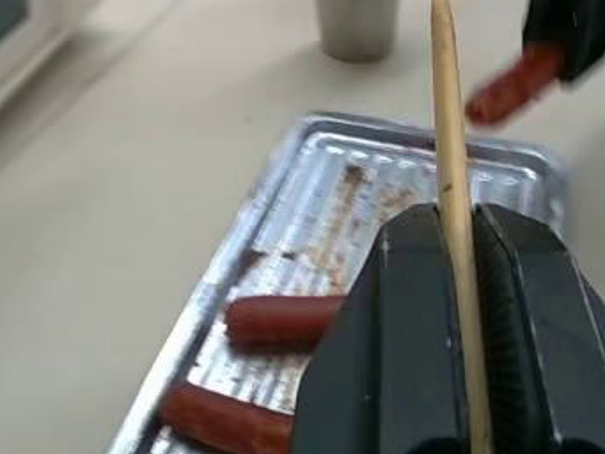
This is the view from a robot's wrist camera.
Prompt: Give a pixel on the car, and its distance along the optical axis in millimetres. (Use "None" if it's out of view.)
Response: None

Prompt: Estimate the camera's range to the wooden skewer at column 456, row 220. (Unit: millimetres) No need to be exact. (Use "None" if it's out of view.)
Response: around 93 mm

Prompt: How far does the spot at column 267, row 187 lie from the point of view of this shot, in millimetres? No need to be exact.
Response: around 337 mm

